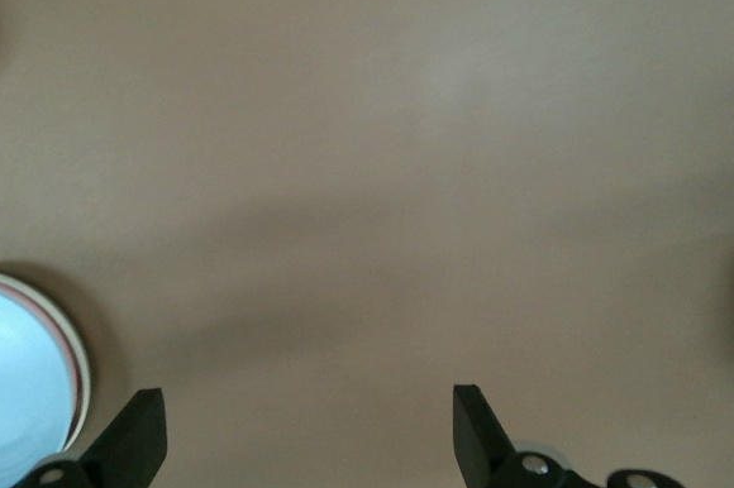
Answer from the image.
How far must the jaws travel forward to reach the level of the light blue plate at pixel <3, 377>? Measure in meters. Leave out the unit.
0.257
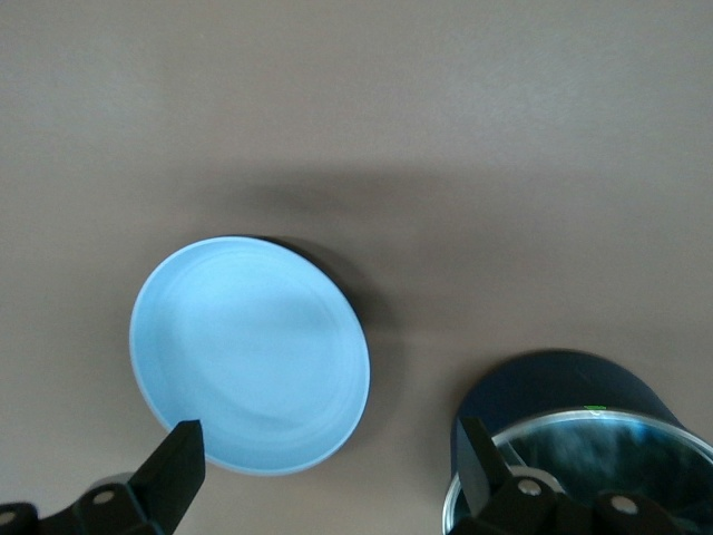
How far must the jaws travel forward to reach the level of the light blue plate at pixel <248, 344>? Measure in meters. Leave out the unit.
0.201
